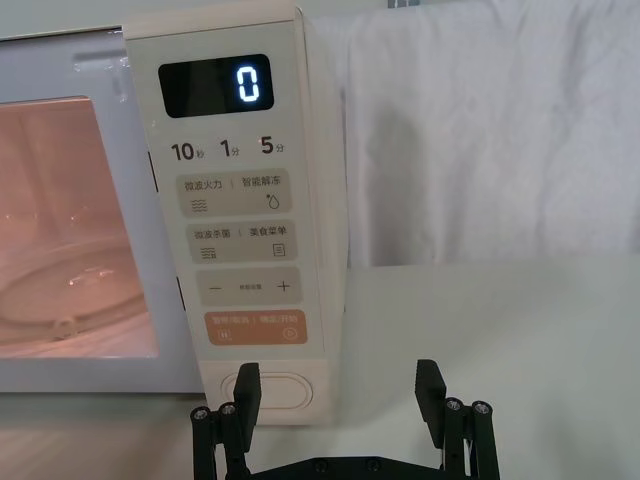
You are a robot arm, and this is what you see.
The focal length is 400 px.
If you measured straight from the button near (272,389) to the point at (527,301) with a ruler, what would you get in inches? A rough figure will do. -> 11 inches
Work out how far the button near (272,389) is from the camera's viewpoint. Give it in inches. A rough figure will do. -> 10 inches
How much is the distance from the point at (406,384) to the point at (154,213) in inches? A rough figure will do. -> 9 inches
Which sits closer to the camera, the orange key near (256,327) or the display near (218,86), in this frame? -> the display
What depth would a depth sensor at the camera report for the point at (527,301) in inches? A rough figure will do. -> 15 inches
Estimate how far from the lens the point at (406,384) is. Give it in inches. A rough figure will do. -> 12 inches
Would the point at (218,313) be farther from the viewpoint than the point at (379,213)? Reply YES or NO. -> NO
